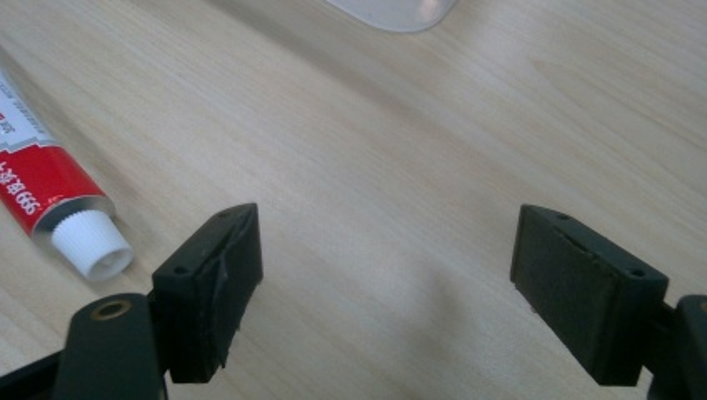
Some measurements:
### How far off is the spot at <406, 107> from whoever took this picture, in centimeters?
The spot at <406, 107> sits about 15.1cm away.

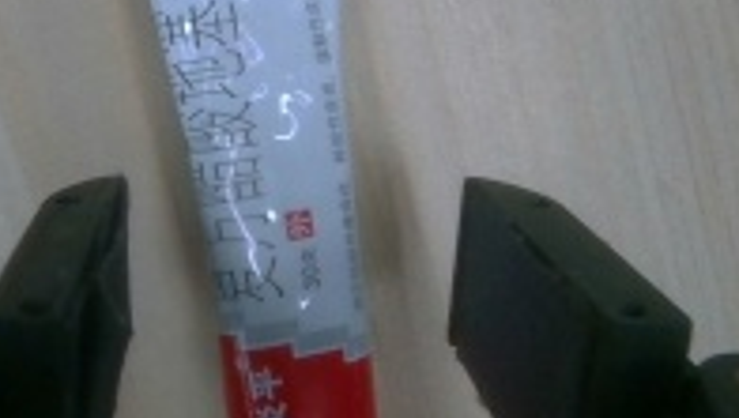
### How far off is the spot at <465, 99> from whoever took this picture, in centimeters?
The spot at <465, 99> sits about 12.2cm away.

